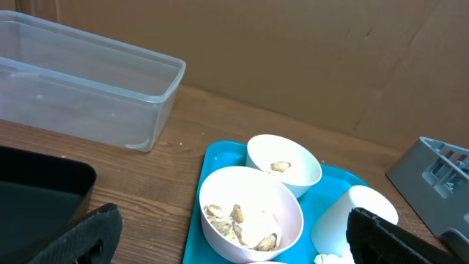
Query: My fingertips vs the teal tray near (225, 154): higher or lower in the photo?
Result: The fingertips are lower in the photo.
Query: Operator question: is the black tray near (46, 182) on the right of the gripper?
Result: Nope.
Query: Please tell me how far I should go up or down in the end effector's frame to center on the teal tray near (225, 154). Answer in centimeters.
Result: The up/down move of the end effector in its own frame that lines it up with the teal tray near (225, 154) is 13.9 cm down.
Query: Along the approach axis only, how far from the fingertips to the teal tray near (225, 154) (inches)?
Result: 10.9 in from the fingertips.
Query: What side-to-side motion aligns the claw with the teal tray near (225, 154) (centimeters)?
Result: It comes to 1.7 cm to the left.
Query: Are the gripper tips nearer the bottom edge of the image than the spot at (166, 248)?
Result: Nope.
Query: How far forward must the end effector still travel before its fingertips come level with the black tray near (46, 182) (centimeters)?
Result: 13.4 cm in the pointing direction.
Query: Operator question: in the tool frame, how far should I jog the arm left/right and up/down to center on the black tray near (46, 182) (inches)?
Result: Shift 8.0 in to the left and 3.5 in down.
